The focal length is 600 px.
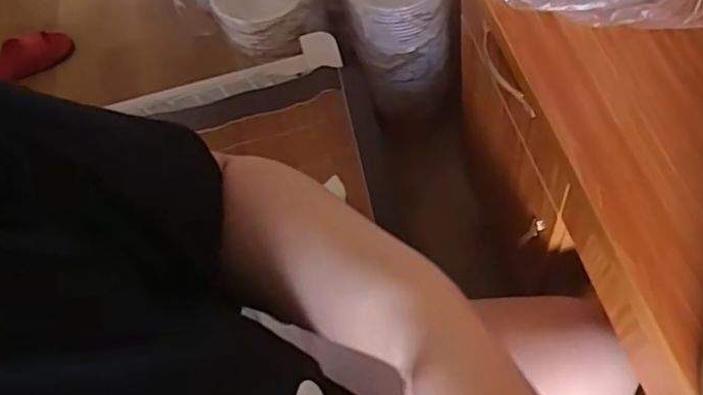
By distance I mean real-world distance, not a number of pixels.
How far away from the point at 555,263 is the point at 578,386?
0.556 meters

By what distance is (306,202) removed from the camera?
38.3cm

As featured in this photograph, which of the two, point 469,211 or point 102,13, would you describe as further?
point 102,13

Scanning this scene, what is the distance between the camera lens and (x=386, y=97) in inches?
43.41

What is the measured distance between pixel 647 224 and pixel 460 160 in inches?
31.58

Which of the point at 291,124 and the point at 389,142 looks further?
the point at 389,142

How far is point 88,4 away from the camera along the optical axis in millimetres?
1557

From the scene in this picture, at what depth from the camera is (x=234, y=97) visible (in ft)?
2.839

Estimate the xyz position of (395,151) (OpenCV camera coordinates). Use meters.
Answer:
(0.093, -0.096, 1.232)

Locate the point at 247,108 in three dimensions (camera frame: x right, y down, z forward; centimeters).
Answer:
(-14.0, -12.6, 86.8)

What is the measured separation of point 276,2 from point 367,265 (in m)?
0.684

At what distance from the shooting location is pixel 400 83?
1057mm

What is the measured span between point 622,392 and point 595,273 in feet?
0.420

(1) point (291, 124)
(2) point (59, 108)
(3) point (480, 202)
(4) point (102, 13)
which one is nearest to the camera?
(2) point (59, 108)

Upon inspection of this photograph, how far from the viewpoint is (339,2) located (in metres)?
1.037

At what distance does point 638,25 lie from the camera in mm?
432

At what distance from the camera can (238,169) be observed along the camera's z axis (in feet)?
1.386

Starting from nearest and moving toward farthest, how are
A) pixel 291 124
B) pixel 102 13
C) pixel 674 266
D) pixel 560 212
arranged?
pixel 674 266, pixel 560 212, pixel 291 124, pixel 102 13

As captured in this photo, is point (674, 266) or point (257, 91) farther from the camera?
point (257, 91)

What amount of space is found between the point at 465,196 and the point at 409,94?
25.7 centimetres

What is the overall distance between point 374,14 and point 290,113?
8.18 inches

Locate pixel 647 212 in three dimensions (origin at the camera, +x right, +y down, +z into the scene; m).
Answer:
(0.206, 0.012, 0.394)

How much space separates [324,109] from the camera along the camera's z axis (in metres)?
0.831
